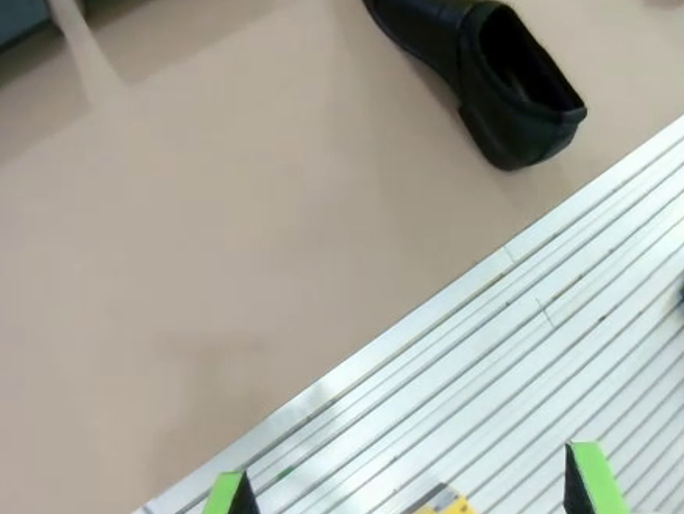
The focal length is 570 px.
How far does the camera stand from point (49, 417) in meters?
0.389

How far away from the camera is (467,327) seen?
61.1cm

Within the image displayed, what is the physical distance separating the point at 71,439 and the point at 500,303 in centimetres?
46.3

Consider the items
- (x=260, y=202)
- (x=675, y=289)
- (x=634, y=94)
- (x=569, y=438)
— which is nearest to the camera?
(x=260, y=202)

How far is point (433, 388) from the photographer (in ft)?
1.952

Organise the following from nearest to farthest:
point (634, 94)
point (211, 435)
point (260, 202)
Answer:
point (211, 435), point (260, 202), point (634, 94)

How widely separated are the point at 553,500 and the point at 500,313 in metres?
0.242

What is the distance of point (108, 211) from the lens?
1.374ft

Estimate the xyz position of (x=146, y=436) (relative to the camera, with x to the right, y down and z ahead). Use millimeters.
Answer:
(-153, 134, 403)

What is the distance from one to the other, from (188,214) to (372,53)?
0.210 metres

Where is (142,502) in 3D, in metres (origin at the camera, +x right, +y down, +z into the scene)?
(-0.159, 0.186, 0.395)

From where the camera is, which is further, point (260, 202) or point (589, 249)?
point (589, 249)

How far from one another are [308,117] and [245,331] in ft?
0.591

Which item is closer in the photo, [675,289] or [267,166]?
[267,166]

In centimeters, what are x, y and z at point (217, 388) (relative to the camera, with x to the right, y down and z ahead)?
(-9.6, 9.8, 41.9)

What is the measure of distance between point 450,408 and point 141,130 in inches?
16.58

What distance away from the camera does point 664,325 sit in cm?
66.6

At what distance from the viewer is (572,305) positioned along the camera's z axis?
0.641m

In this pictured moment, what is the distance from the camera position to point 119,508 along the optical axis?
0.390m

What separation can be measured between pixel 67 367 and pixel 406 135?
1.095 feet

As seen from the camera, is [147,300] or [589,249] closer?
[147,300]

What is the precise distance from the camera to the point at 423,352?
59.9cm

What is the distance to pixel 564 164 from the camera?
506 mm
